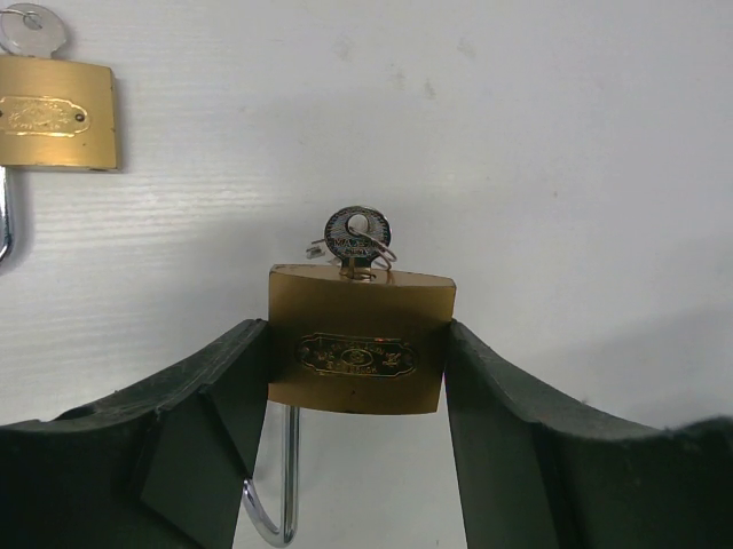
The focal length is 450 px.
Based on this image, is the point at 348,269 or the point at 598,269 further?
the point at 598,269

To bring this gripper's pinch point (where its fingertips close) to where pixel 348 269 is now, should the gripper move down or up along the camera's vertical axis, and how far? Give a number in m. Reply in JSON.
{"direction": "up", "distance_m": 0.019}

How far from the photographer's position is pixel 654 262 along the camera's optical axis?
0.903 feet

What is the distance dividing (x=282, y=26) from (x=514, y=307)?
0.600 ft

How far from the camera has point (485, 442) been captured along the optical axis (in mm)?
89

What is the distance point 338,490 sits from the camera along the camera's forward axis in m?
0.229

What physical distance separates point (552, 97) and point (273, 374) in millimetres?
213

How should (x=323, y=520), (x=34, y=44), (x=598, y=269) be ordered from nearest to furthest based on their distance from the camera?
(x=34, y=44)
(x=323, y=520)
(x=598, y=269)

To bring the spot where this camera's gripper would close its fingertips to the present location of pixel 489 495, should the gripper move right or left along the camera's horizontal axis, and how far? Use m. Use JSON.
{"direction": "right", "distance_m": 0.028}

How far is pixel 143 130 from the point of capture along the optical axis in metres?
0.192

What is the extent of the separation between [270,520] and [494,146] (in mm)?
222

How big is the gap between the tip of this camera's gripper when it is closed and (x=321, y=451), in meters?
0.105

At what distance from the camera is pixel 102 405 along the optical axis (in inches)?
3.10

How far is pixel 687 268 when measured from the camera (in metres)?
0.284

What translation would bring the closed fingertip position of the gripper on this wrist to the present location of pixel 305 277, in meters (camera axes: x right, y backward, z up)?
(-0.013, 0.017, 0.016)

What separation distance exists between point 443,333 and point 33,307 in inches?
6.63

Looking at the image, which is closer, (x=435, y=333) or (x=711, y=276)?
(x=435, y=333)

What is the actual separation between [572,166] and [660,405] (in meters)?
0.166

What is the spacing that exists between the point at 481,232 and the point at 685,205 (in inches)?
5.78

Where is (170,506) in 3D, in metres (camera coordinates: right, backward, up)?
(-0.032, -0.075, -0.038)

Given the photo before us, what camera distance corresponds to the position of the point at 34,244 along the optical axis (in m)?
0.184

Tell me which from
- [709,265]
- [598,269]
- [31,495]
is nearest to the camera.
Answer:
[31,495]

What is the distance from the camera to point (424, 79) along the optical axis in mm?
225

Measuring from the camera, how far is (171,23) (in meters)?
0.191

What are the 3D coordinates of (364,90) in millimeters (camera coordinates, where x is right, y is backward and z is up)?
(0, -217, 90)

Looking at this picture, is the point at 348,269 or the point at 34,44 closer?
the point at 348,269

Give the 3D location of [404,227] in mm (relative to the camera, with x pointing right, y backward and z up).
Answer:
(20, -228, 26)
